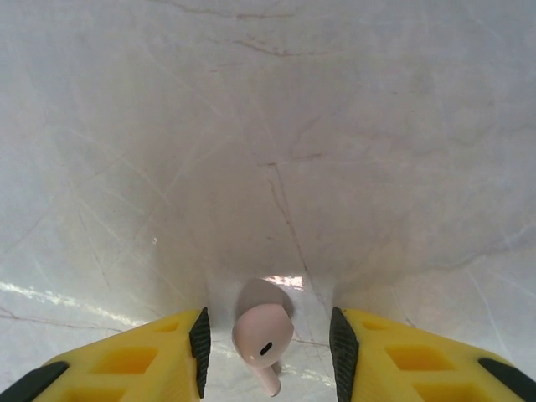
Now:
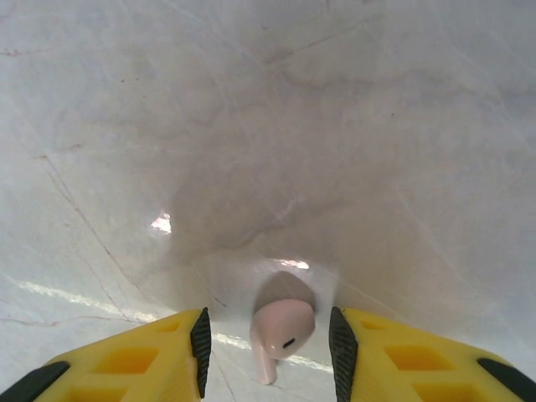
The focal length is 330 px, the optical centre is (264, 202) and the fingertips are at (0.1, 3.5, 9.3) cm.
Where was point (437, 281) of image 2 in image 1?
out of view
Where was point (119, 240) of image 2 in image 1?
[324, 257]
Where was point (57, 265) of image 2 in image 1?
[240, 280]
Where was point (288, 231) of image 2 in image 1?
[511, 255]
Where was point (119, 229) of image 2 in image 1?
[328, 244]
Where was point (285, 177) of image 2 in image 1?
[528, 200]
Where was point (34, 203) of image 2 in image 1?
[241, 212]
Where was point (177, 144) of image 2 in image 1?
[429, 161]
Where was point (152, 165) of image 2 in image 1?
[393, 181]
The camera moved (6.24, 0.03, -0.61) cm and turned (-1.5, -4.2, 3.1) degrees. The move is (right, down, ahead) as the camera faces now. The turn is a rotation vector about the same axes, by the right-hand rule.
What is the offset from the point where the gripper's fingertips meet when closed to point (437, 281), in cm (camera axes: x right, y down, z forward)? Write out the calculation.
In image 1: out of view, so can't triangulate
Depth by eye: about 8.5 cm
Right of the camera = (x - centre x) * depth / focal length = (437 - 264) * 8.5 / 330 = 4.5 cm
Down from the camera = (y - centre y) * depth / focal length = (281 - 202) * 8.5 / 330 = 2.0 cm
From the fingertips = (right, down, depth) - fingertips = (4.5, 2.0, 8.5) - (0.1, 3.5, 9.3) = (4.4, -1.5, -0.8) cm
If I closed now, would that point be between the fingertips? maybe
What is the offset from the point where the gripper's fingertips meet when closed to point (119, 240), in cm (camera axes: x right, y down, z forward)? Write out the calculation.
In image 1: (324, 257)
Lens distortion: small
Corrected for the turn = (324, 257) rotated by (1.5, 4.2, -3.1) degrees = (352, 245)
Parallax in x = 352 - 119 = 233 px
Pixels from centre = 352 - 264 = 88 px
Depth = (focal length * move right - pixels from centre * move ahead) / parallax = (330 * 6.24 - 88 * (-0.61)) / 233 = (2059.2 - (-53.68)) / 233 = 2112.88 / 233 = 9.1 cm
Right of the camera = (x - centre x) * depth / focal length = (119 - 264) * 9.1 / 330 = -4.0 cm
Down from the camera = (y - centre y) * depth / focal length = (240 - 202) * 9.1 / 330 = 1.0 cm
From the fingertips = (right, down, depth) - fingertips = (-4.0, 1.0, 9.1) - (0.1, 3.5, 9.3) = (-4.1, -2.5, -0.2) cm
If I closed now, would that point be between the fingertips? no
